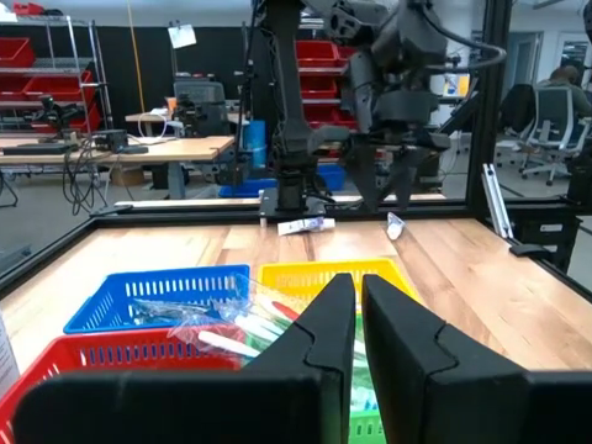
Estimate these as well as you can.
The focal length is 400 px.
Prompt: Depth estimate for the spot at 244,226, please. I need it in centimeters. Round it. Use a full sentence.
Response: From the lens, the spot at 244,226 is about 74 centimeters away.

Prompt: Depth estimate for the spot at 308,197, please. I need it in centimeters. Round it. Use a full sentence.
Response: From the lens, the spot at 308,197 is about 80 centimeters away.

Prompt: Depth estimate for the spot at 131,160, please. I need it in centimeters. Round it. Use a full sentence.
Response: From the lens, the spot at 131,160 is about 205 centimeters away.

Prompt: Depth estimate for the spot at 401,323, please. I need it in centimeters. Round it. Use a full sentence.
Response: From the lens, the spot at 401,323 is about 7 centimeters away.

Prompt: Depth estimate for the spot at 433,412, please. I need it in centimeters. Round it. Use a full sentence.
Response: From the lens, the spot at 433,412 is about 6 centimeters away.

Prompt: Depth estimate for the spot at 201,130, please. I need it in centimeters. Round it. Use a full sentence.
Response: From the lens, the spot at 201,130 is about 264 centimeters away.

